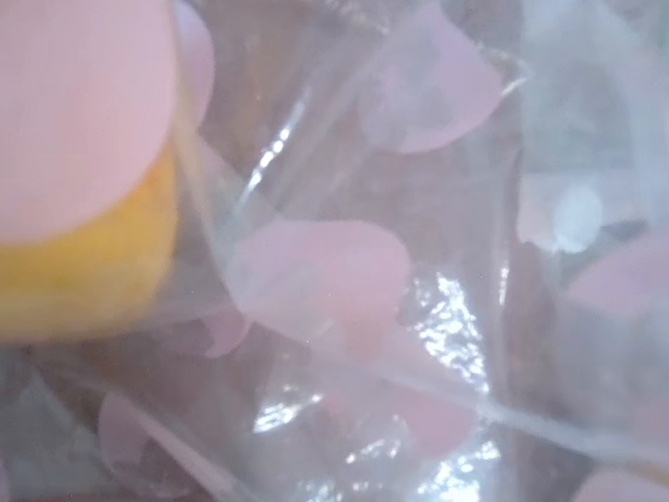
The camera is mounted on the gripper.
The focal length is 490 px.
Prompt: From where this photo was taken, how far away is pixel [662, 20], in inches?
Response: 5.6 in

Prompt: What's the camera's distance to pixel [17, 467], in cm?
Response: 8.7 cm

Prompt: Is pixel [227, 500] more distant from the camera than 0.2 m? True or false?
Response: false

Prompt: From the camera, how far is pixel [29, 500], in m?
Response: 0.087 m

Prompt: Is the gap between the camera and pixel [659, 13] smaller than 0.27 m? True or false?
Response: true

